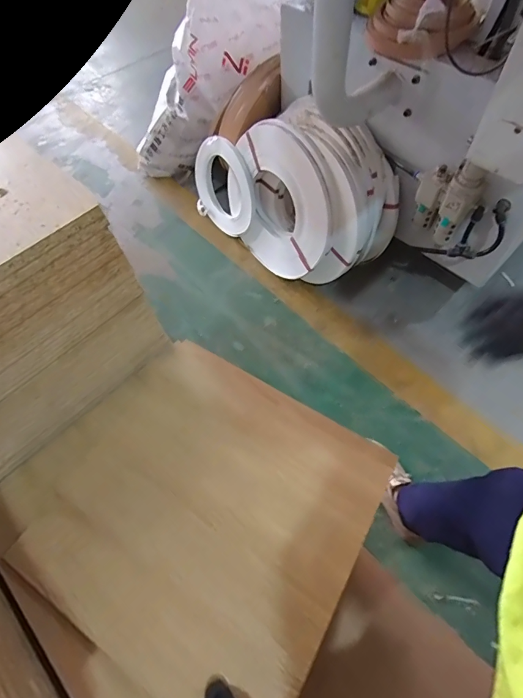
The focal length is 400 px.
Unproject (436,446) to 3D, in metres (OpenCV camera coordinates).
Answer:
(0.392, 0.214, 0.898)

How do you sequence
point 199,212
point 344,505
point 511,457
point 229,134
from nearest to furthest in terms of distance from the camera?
point 344,505 → point 511,457 → point 229,134 → point 199,212

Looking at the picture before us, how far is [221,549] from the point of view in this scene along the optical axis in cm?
51.3

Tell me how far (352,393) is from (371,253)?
1.324 ft

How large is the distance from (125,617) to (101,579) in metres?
0.051

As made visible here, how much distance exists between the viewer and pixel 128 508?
1.775ft

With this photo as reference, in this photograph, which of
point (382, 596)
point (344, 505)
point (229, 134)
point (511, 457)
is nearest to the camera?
point (344, 505)

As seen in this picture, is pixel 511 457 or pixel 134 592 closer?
pixel 134 592

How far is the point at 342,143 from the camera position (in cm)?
87.1

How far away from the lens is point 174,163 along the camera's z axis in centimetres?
134.2

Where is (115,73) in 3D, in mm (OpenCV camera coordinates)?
(-669, -1273, 1768)

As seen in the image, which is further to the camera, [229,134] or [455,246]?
[229,134]

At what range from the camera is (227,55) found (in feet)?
3.469

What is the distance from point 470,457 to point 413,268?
55.1 centimetres

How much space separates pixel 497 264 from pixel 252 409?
717mm

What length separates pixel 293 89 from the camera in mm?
978

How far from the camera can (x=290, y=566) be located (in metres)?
0.495

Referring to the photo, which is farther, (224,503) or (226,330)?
(226,330)

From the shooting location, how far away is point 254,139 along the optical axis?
3.297 ft

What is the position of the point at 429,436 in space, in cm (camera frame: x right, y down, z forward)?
(38.1, 19.6, 91.1)

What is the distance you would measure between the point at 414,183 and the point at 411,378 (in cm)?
46.4

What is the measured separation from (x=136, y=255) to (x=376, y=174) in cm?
75.6

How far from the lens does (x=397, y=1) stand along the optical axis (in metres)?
0.700
